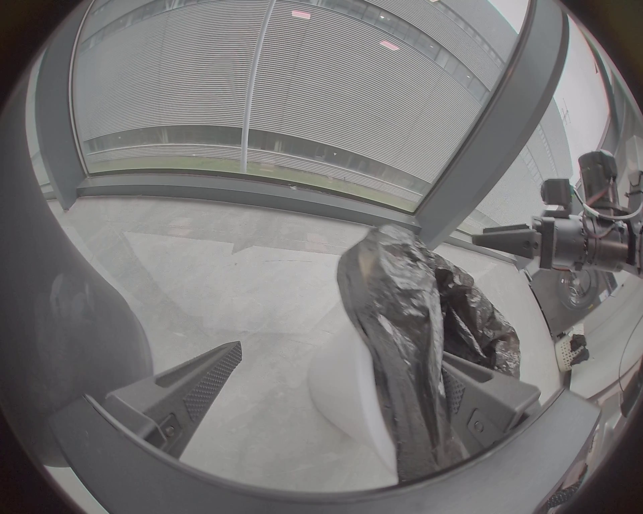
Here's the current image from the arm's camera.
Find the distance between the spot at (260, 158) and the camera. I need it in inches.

17.2 in.

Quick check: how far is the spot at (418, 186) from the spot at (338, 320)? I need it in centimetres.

54.4 cm.

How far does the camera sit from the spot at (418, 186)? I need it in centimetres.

56.3 cm.

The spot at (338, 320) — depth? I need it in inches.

14.6 in.

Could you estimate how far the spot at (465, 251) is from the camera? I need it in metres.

0.764 m.

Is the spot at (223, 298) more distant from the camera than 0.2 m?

Yes.

